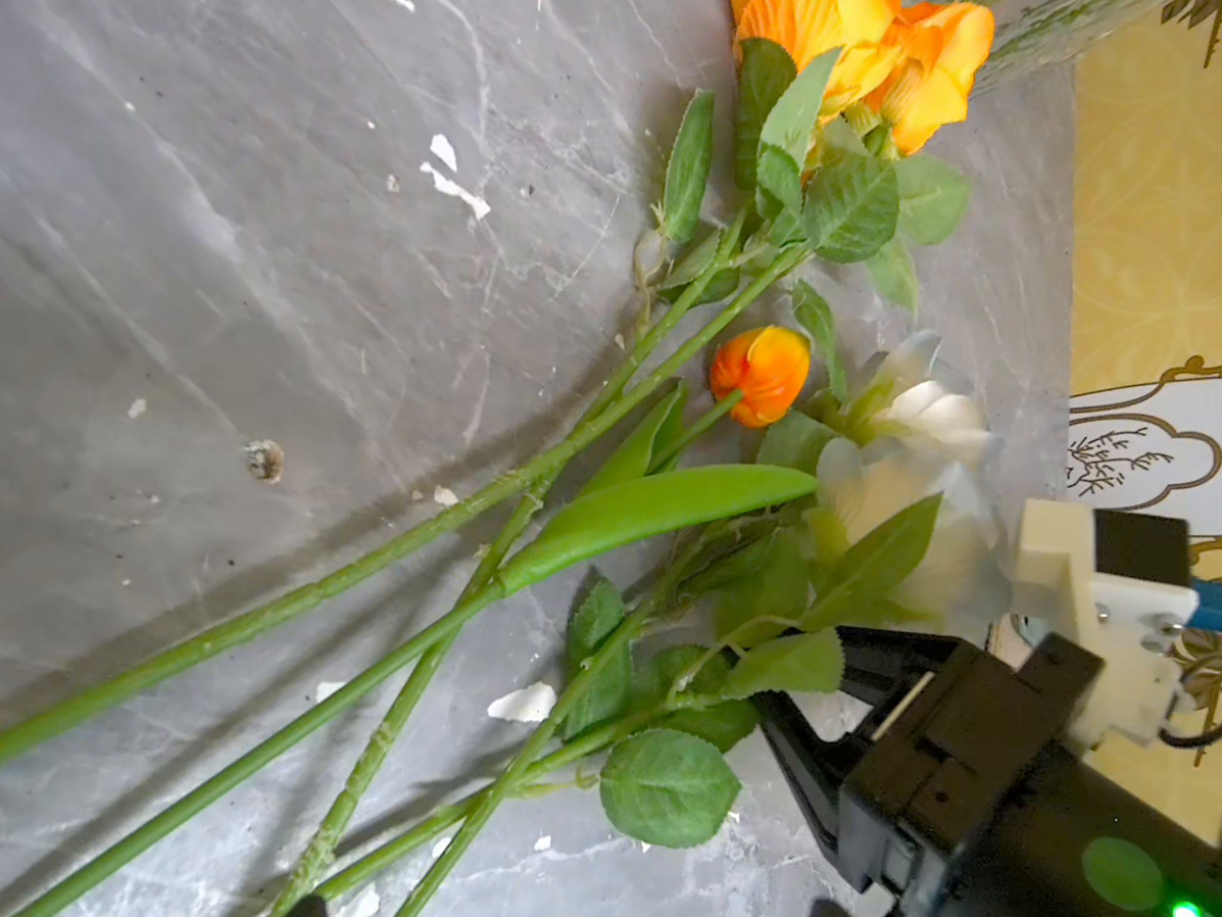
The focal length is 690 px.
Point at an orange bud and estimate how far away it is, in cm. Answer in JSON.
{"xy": [766, 356], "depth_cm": 25.6}
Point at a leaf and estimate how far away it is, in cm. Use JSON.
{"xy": [670, 786], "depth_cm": 20.8}
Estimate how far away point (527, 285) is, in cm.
22.1
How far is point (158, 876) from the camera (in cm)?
15.5
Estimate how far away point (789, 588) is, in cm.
23.2
